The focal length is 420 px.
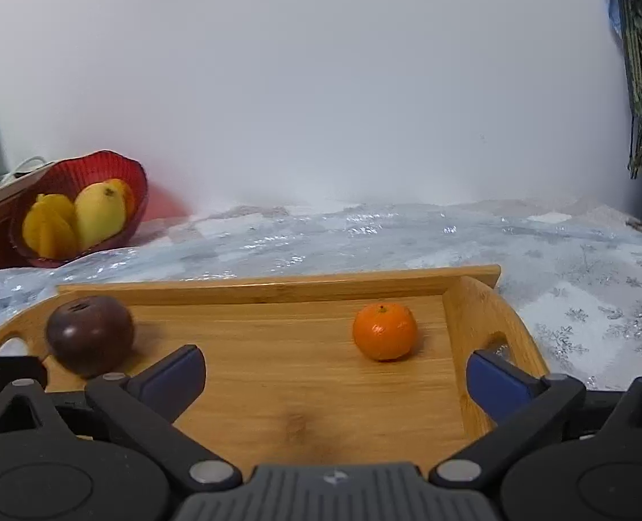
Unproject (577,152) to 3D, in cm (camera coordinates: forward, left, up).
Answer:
(52.0, -37.2, 15.6)

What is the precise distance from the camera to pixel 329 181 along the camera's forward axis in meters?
0.606

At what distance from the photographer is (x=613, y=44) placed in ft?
1.434

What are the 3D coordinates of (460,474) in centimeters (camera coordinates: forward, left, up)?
(5.7, -2.1, -3.3)

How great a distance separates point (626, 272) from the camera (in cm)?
30.1

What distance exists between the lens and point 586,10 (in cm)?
42.5

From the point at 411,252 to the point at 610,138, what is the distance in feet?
1.297

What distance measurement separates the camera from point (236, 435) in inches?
7.97

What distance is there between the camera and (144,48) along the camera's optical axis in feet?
1.810

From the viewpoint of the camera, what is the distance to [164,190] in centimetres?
65.4

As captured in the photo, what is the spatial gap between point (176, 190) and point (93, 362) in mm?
456

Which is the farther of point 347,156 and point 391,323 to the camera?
point 347,156

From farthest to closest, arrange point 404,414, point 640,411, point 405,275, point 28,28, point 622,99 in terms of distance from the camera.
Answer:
point 28,28 > point 622,99 > point 405,275 > point 404,414 > point 640,411

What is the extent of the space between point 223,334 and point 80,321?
0.325ft

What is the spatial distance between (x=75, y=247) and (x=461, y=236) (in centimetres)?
45.5

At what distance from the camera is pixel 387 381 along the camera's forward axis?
0.223m

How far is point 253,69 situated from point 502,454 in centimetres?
58.7

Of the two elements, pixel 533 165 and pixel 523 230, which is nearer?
pixel 523 230

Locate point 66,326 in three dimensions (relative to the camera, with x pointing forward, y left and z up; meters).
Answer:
(0.237, 0.166, -0.044)

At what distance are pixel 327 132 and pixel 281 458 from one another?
0.475m

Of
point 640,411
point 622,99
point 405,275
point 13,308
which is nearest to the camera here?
point 640,411

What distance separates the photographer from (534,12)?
44.6 centimetres

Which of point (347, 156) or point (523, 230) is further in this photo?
point (347, 156)
